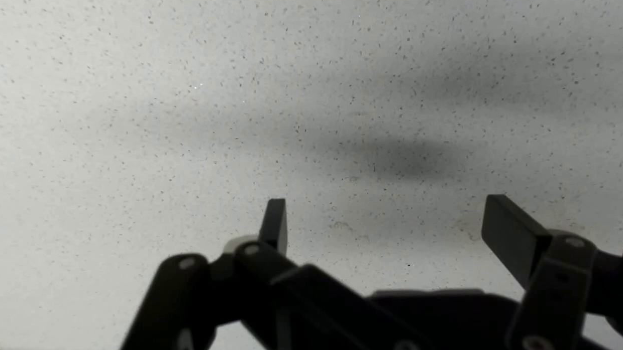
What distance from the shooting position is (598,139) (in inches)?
13.39

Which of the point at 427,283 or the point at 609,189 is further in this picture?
the point at 427,283

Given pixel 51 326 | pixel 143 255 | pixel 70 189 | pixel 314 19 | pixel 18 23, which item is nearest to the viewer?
pixel 314 19

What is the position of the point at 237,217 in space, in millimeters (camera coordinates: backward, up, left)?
(-418, -48, 84)

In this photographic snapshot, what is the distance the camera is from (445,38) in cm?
30.7

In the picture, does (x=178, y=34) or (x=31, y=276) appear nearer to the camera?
(x=178, y=34)

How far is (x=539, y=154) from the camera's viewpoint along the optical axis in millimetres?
352

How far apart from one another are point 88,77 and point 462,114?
1.156 feet

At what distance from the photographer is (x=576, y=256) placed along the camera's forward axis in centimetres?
10.4

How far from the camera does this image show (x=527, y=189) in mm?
371

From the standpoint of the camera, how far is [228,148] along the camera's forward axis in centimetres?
37.5

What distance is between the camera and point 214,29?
1.040 ft

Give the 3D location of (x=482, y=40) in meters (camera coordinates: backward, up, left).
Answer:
(-0.305, 0.113, -0.143)

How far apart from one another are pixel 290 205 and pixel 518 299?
0.304 m

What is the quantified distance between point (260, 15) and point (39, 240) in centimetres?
39.3

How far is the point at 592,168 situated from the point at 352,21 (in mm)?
274

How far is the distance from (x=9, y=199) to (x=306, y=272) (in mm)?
482

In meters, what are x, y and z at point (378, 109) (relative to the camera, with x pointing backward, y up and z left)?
(-0.342, 0.061, -0.062)

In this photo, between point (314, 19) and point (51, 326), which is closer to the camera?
point (314, 19)

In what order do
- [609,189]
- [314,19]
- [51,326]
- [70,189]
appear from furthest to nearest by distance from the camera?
[51,326] → [70,189] → [609,189] → [314,19]

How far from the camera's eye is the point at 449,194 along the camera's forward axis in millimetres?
382

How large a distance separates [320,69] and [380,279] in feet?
0.871

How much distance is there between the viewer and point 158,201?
1.360 feet
